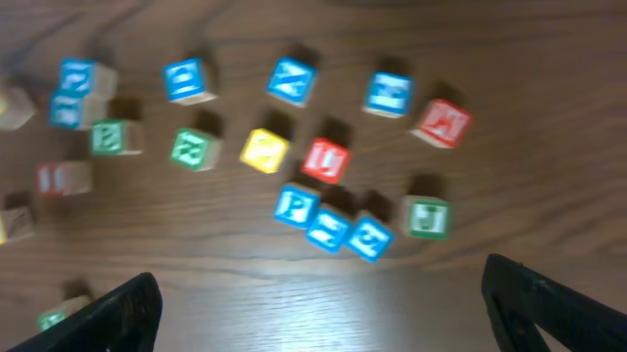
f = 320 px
Input: Is the statement 'the blue cube @ (390,89) is to the right of the gripper, as the camera sees it' false or true?
Options: true | false
Output: true
Input: In standard image coordinates, where y grows downward, which of the green cube @ (194,154) or the blue cube @ (390,89) has the smaller y value?
Options: the blue cube | the green cube
Output: the blue cube
Input: From the camera's view, would pushing the green cube @ (194,154) on its right side make it slide toward the blue block @ (297,204)?
Options: no | yes
Output: no
Input: If the blue cube @ (390,89) were nudged slightly to the left in the image, would the gap between it and the green cube @ (194,154) in the photo shrink?
Options: yes | no
Output: yes
